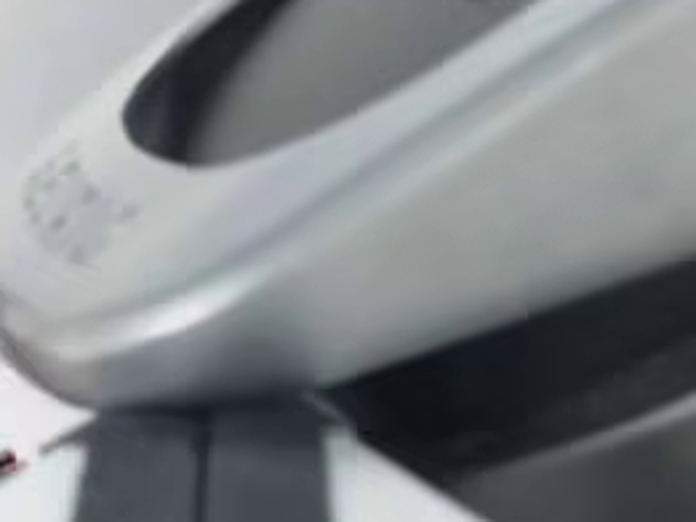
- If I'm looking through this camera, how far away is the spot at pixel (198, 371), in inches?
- The spot at pixel (198, 371) sits about 4.4 inches away.
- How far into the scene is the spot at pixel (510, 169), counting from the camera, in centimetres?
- Estimated at 11.0 centimetres.
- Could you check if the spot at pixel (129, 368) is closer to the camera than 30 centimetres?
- yep
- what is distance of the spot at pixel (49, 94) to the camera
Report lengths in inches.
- The spot at pixel (49, 94) sits about 32.7 inches away.
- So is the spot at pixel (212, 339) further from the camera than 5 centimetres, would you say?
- yep
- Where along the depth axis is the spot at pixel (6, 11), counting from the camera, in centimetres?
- Roughly 81.3 centimetres from the viewpoint.
